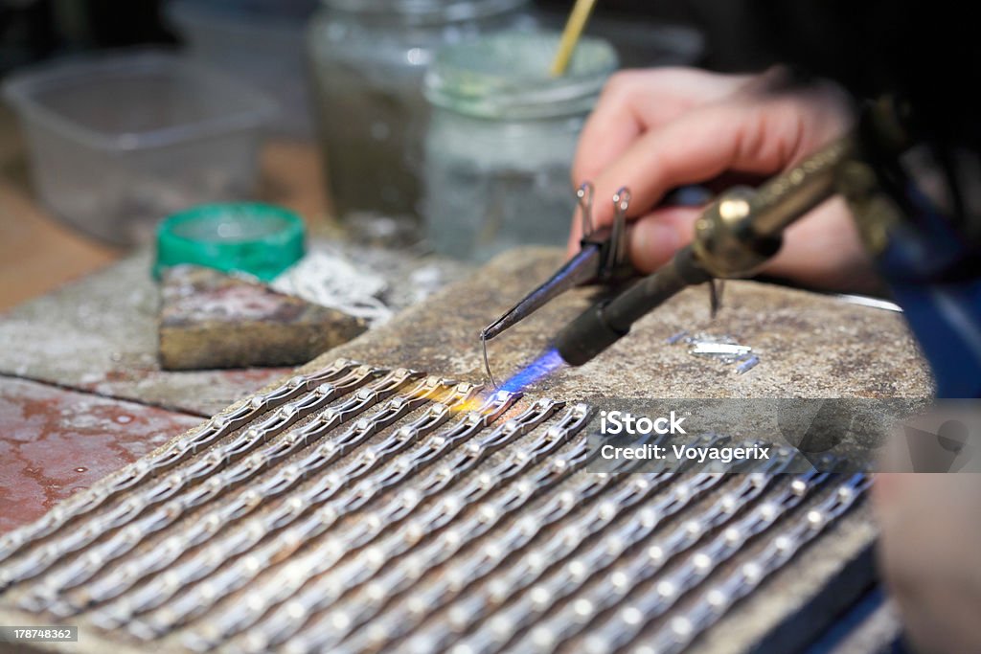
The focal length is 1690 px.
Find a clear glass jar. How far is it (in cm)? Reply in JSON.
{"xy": [506, 140], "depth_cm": 62.3}
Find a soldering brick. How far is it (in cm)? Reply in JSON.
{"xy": [242, 323], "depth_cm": 54.5}
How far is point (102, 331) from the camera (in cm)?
58.0
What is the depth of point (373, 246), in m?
0.664
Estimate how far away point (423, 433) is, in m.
0.471
